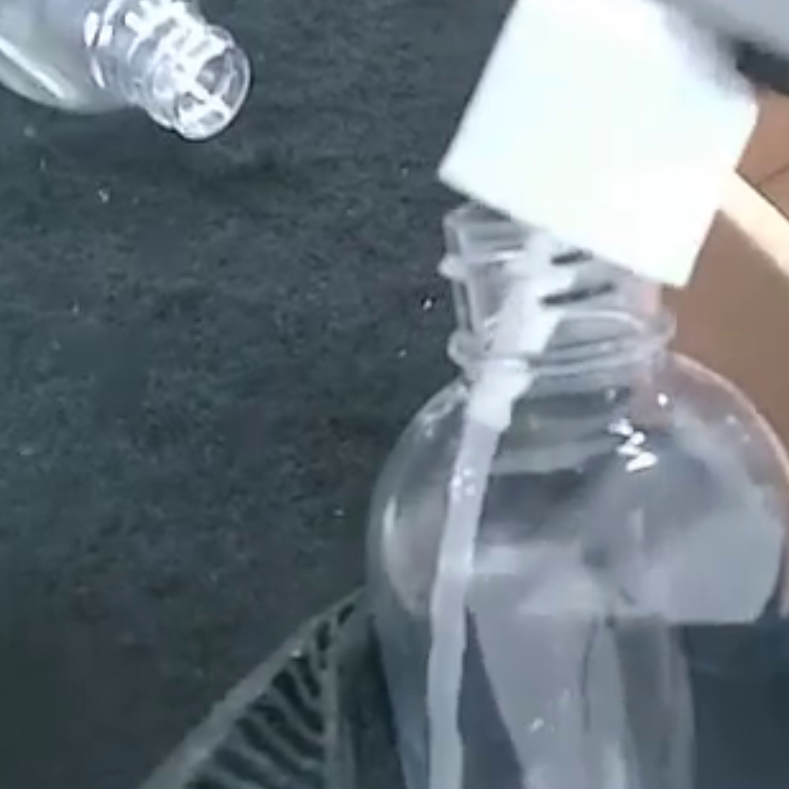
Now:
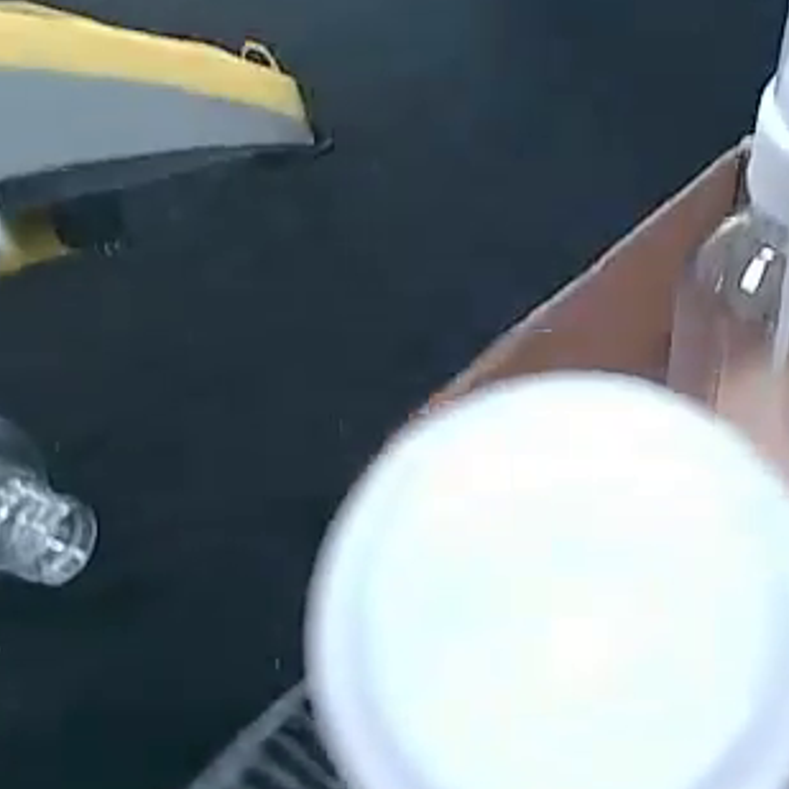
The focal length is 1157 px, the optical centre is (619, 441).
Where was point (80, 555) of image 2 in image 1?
[224, 110]
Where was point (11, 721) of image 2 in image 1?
[110, 284]
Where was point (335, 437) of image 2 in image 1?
hidden
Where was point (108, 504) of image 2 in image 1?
[257, 67]
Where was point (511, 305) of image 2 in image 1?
out of view
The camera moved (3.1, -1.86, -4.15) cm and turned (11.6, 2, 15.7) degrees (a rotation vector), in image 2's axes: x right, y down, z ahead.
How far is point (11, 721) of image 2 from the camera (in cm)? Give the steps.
In image 1: (110, 284)
Lens distortion: small
Corrected for the turn = (110, 284) rotated by (-11.6, -2, -15.7) degrees = (67, 668)
Parallax in x = 67 - 11 = 56 px
Pixels from centre = 67 - 619 = -552 px
Depth = (focal length · move right - pixels from centre · move ahead) / parallax = (1157 · 3.1 - (-552) · (-4.15)) / 56 = (3586.7 - 2290.8) / 56 = 1295.9 / 56 = 23.1 cm
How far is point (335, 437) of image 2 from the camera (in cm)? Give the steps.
In image 1: hidden, so can't triangulate
Estimated depth ≈ 28.9 cm
